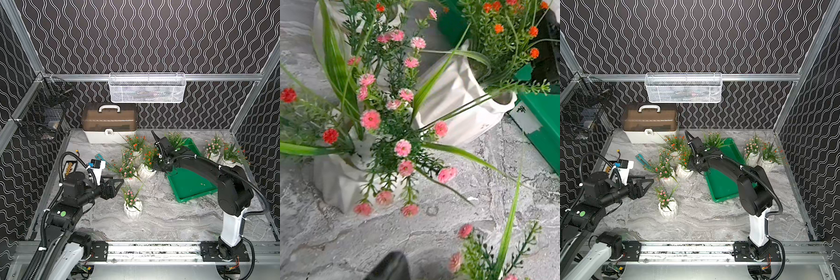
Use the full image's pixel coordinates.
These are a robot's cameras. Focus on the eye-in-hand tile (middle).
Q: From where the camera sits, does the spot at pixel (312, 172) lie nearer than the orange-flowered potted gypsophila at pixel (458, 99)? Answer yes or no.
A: no
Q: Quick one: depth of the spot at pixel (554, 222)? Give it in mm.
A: approx. 381 millimetres
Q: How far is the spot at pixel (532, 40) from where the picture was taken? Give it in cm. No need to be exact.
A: approx. 26 centimetres
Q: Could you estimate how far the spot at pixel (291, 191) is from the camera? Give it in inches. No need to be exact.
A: approx. 13 inches
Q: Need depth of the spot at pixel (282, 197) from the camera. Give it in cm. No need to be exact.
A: approx. 33 centimetres
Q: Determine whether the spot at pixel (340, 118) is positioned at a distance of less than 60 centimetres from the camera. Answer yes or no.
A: yes
